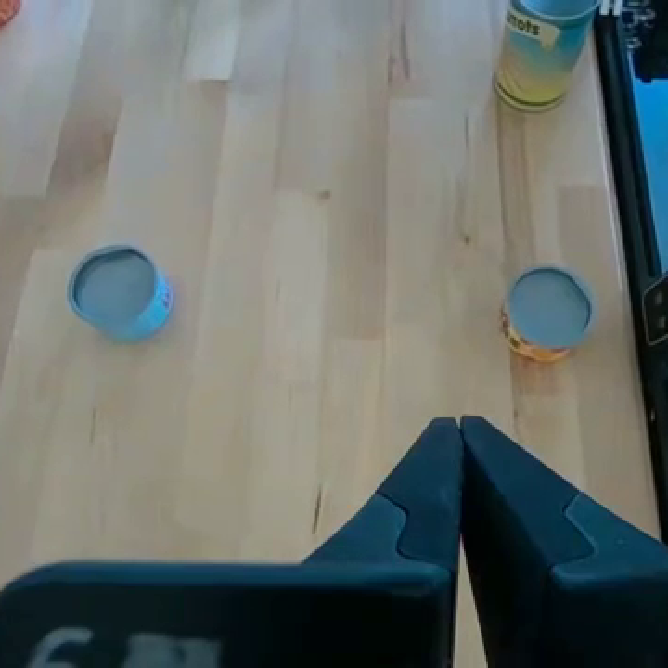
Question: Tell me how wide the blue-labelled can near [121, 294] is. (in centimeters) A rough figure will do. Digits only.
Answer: 7

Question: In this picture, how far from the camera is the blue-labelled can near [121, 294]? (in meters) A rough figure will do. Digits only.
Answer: 0.44

